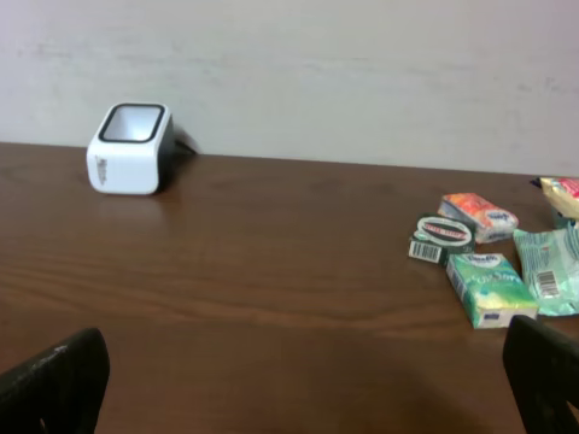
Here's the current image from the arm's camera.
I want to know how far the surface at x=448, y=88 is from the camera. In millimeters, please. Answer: Approximately 539 mm.
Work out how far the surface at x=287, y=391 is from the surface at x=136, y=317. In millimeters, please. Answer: Roughly 143 mm.
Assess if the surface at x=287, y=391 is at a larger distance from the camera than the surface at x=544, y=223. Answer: nope
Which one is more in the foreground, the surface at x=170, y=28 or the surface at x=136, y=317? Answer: It looks like the surface at x=136, y=317 is nearer.
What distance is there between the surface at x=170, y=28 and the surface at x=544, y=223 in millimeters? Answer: Around 551 mm.
